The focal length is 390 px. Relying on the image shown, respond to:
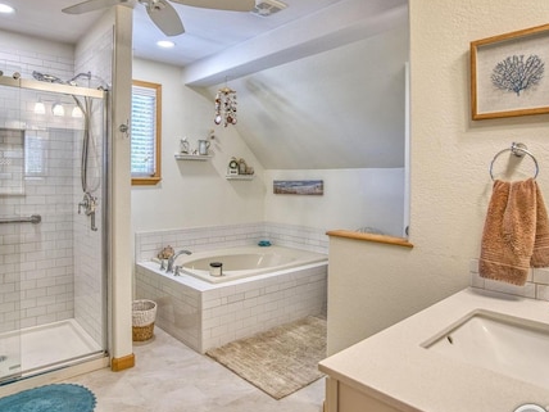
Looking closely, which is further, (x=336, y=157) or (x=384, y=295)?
(x=336, y=157)

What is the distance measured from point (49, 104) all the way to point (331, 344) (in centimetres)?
259

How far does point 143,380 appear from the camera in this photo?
2529mm

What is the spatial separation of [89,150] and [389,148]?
8.46ft

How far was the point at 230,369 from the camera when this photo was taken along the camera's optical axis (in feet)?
8.84

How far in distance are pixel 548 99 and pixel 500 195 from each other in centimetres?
39

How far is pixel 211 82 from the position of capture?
157 inches

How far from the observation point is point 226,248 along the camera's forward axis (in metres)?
4.49

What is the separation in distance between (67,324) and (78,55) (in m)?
2.28

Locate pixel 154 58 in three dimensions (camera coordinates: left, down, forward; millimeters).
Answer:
(1192, -1462, 3734)

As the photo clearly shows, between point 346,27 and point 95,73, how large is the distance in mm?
1910

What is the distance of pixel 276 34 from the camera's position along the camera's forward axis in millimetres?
3034

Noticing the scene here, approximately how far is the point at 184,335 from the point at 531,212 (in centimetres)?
256

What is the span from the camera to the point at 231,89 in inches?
159

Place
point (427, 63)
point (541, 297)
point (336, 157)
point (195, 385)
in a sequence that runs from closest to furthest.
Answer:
1. point (541, 297)
2. point (427, 63)
3. point (195, 385)
4. point (336, 157)

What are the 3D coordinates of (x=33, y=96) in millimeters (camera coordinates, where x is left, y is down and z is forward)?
(1756, -796, 2715)

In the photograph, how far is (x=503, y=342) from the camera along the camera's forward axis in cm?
134

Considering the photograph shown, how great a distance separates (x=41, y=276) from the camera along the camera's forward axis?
10.2 feet

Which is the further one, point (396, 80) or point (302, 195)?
point (302, 195)

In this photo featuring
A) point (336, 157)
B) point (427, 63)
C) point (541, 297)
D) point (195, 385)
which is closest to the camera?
point (541, 297)

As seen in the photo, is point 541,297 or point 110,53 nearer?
point 541,297

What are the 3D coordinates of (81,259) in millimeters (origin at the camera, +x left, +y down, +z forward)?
(1567, 434, 3073)

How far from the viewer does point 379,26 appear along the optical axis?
2.56 metres
